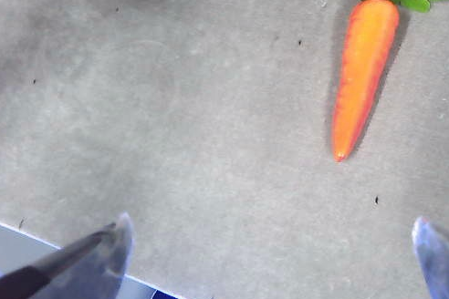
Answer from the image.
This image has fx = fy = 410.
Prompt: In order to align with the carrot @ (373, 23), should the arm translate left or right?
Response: Looks like right.

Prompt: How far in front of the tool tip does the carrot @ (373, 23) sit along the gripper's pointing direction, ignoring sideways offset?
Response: It's 239 millimetres.

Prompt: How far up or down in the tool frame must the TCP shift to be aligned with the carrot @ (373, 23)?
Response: You'd move 47 millimetres up.

